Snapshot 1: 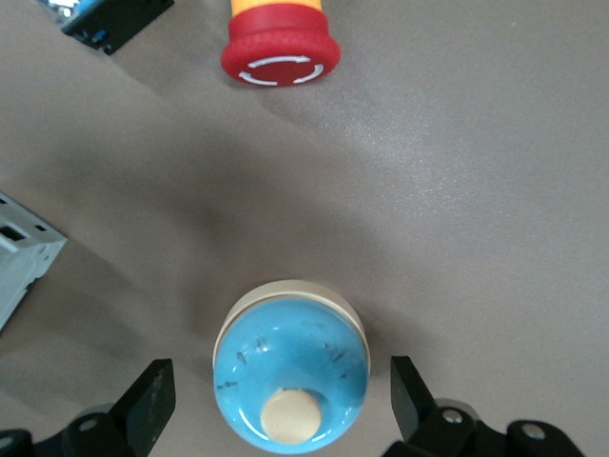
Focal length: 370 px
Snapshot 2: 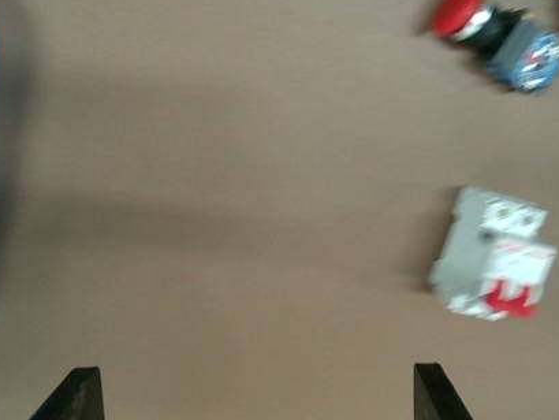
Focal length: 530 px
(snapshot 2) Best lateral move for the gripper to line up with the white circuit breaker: right.
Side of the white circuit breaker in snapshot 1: left.
